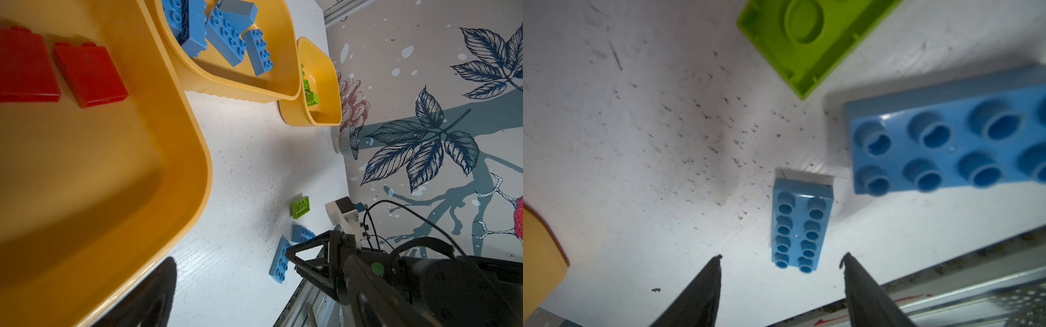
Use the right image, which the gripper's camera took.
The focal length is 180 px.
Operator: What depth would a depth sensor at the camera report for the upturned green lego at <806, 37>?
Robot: It's 6.1 centimetres away.
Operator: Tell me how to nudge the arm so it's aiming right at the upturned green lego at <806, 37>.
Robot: Needs 0.8 centimetres right and 9.4 centimetres up to point at the upturned green lego at <806, 37>.
